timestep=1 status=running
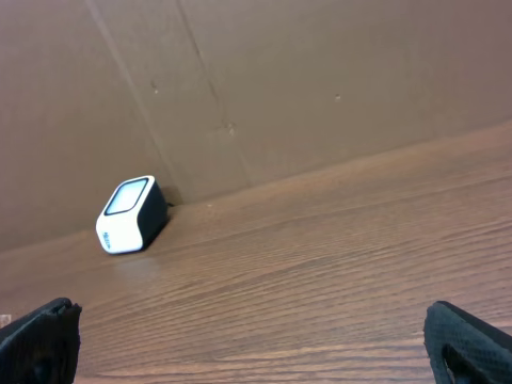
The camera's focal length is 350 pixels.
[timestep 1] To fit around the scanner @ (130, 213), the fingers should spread 14 cm.
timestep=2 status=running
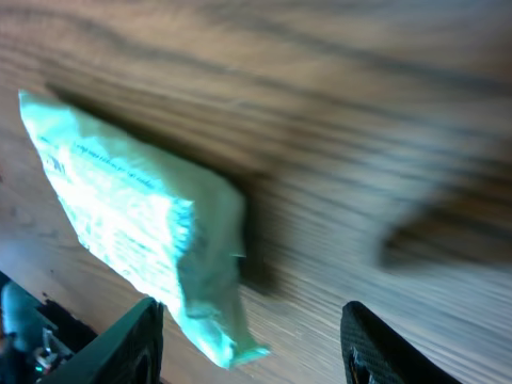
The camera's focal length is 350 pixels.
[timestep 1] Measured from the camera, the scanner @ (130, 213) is 57 cm away.
